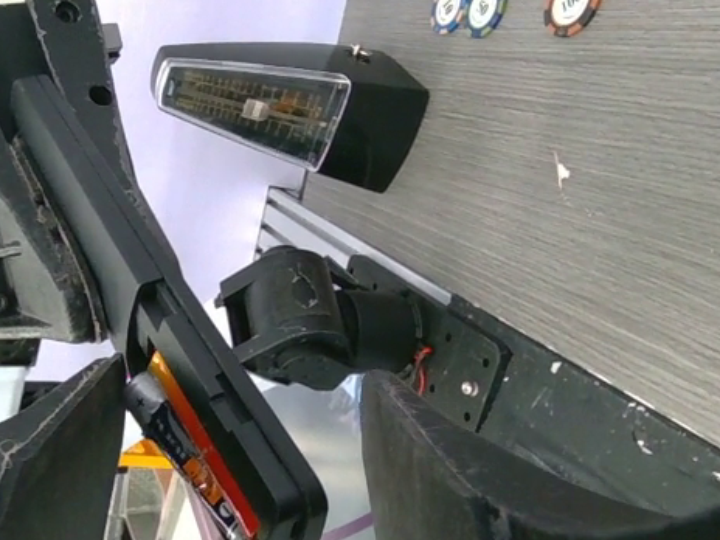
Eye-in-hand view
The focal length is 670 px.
Behind the surface at (542, 349), at a greater camera distance, sits the surface at (112, 10), by 20.2 cm.
The segment joining the surface at (559, 83) and the surface at (542, 349) has a length of 16.1 cm.
Between the surface at (138, 294) and the surface at (55, 230), the object deeper in the scene is the surface at (55, 230).
The estimated depth of the surface at (351, 76) from the camera is 51.7 cm.
Comparing how far the surface at (559, 83) and the surface at (146, 106) are from the camera, the nearer is the surface at (559, 83).
The surface at (55, 230) and the surface at (351, 76) sit about 39.3 cm from each other.
The straight-line distance between the surface at (146, 106) and the surface at (112, 10) is 9.6 cm.
